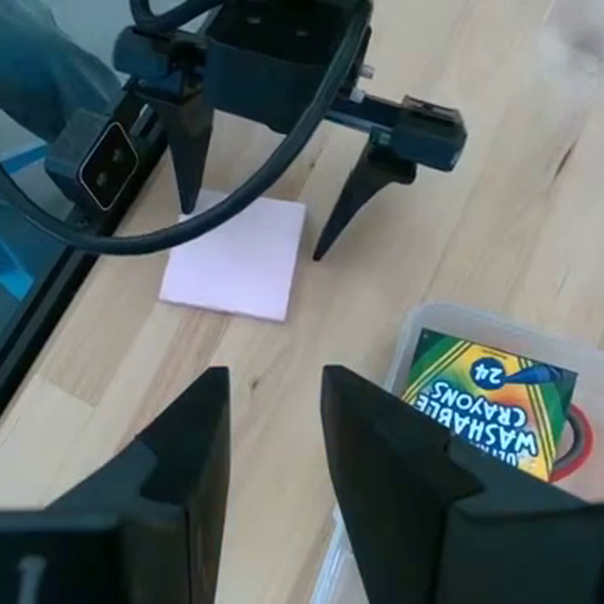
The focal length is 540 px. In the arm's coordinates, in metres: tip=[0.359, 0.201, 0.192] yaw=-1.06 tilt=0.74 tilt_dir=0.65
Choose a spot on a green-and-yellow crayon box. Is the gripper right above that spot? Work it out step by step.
Green-and-yellow crayon box: at (494, 393)
Spot straight below the gripper: (300, 468)
Offset right in the image ≈ 0.089 m
Offset up in the image ≈ 0.028 m
Image right, in the arm's axes = (cos(yaw), sin(yaw)) = (cos(-1.06), sin(-1.06)) = (0.489, -0.872)
Image up, in the arm's axes = (-sin(yaw), cos(yaw)) = (0.872, 0.489)
Move = offset right × image right + offset up × image up = 0.089 × (0.489, -0.872) + 0.028 × (0.872, 0.489) = (0.068, -0.064) m
New position = tip + move = (0.359, 0.201) + (0.068, -0.064) = (0.427, 0.137) m
Distance to move = √(0.068² + (-0.064)²) = 0.093 m
Lined up (within 0.02 m)? 0.093 ≥ 0.02, so no
